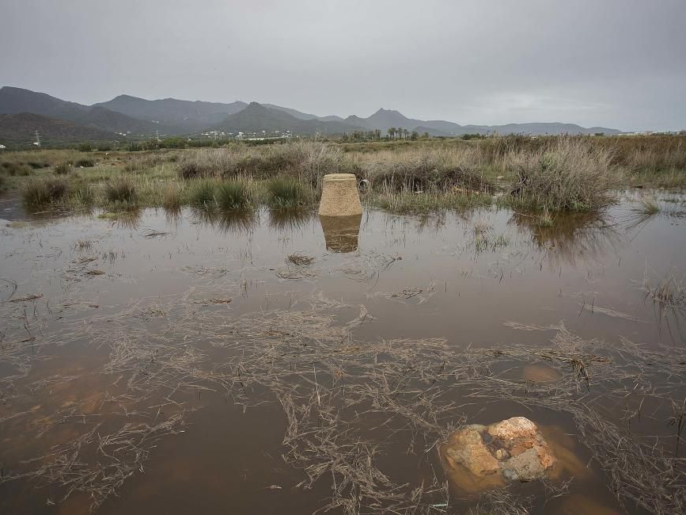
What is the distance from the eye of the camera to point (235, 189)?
9.46 m

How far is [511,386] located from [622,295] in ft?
7.68

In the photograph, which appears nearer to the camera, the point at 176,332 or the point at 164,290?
the point at 176,332

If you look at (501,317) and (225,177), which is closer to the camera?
(501,317)

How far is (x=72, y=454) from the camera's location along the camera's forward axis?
2.12 metres

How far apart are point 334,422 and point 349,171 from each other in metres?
10.7

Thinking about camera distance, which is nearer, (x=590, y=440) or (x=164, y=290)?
(x=590, y=440)

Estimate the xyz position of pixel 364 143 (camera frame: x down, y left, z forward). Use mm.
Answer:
(-11251, -2143, 36127)

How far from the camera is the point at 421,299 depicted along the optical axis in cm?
389

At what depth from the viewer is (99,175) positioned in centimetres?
1592

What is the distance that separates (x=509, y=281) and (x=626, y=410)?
220cm

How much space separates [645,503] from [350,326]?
225cm

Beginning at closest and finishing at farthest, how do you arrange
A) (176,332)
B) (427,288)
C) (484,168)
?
(176,332), (427,288), (484,168)

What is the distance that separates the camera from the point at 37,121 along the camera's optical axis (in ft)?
236

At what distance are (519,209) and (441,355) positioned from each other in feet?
22.2

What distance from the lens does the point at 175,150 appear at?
31.9 metres

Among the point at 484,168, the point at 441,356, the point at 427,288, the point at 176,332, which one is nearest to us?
the point at 441,356

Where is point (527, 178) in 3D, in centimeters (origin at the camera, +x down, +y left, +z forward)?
(-204, -478, 935)

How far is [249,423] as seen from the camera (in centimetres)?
230

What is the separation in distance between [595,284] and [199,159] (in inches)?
539

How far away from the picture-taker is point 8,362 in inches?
121

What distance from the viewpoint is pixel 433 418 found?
2.25 m

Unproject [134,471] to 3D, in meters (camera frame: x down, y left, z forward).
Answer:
(1.14, 1.11, 2.01)
